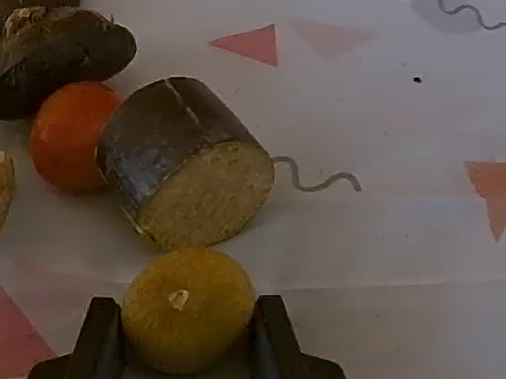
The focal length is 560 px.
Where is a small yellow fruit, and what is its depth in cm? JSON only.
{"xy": [188, 303], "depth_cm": 10.7}
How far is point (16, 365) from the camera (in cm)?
11.9
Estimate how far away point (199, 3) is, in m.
0.212
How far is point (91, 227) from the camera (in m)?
0.145
